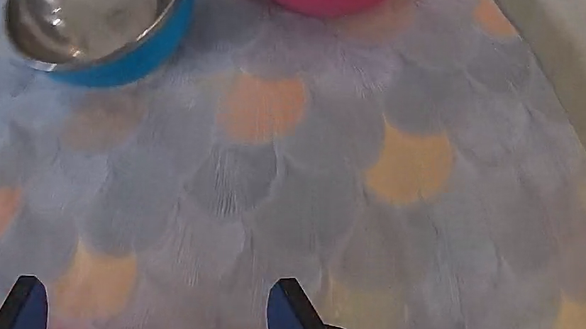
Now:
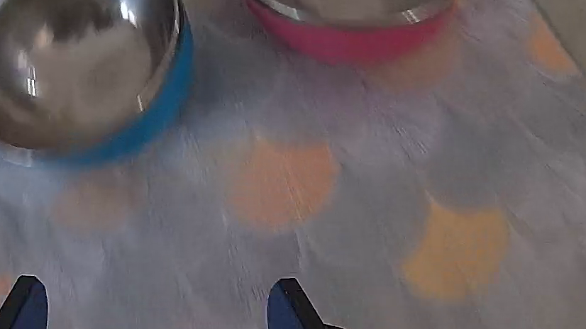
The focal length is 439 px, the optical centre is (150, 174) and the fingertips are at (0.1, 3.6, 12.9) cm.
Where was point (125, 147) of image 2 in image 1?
[131, 75]
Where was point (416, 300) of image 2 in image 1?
[376, 202]
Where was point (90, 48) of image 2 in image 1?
out of view
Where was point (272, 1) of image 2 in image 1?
out of view
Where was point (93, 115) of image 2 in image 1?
[106, 45]
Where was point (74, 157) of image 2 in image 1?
[88, 80]
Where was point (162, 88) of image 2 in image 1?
[167, 24]
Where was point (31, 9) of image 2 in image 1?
out of view
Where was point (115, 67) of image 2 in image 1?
[126, 9]
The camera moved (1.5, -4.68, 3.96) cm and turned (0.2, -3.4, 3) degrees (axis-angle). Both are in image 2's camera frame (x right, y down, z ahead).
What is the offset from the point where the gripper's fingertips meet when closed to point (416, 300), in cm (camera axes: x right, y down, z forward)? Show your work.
Same point in image 1: (376, 202)
Lens distortion: too large to triangulate
Estimated depth ~ 16.5 cm
Right of the camera ~ 11.9 cm
Down from the camera ~ 5.7 cm
Offset = (right, down, depth) - fingertips = (11.9, 5.7, 16.5) - (0.1, 3.6, 12.9) = (11.8, 2.1, 3.6) cm
Between the fingers? no
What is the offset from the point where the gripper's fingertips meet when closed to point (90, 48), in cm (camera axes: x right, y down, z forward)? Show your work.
Same point in image 1: out of view, so can't triangulate
Estimated depth ~ 23.5 cm
Right of the camera ~ -3.3 cm
Down from the camera ~ -7.0 cm
Offset = (right, down, depth) - fingertips = (-3.3, -7.0, 23.5) - (0.1, 3.6, 12.9) = (-3.4, -10.6, 10.6) cm
Between the fingers? no
